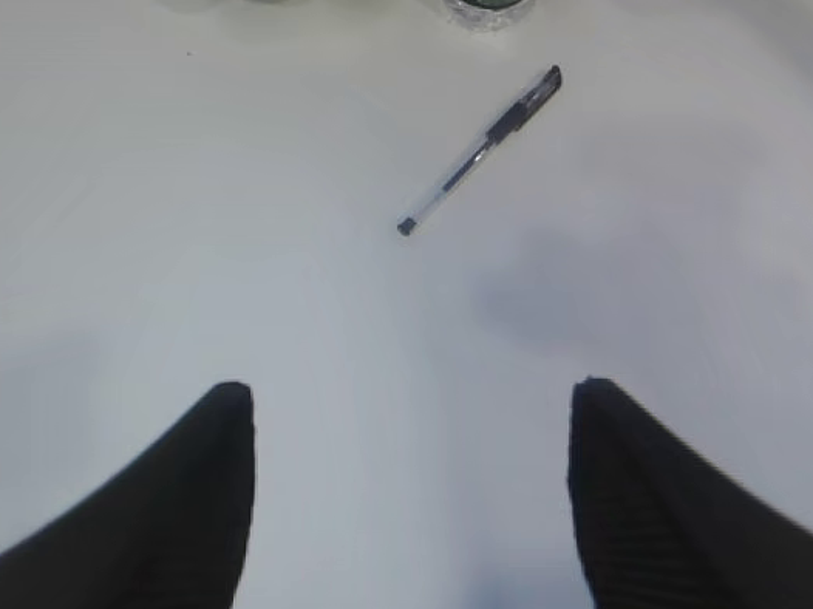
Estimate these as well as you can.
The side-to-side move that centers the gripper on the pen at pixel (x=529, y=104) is 7.7 cm to the right.
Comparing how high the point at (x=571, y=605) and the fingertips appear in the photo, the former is lower.
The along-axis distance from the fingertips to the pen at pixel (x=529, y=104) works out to 37.0 cm.
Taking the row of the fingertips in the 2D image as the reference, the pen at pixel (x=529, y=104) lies above it.
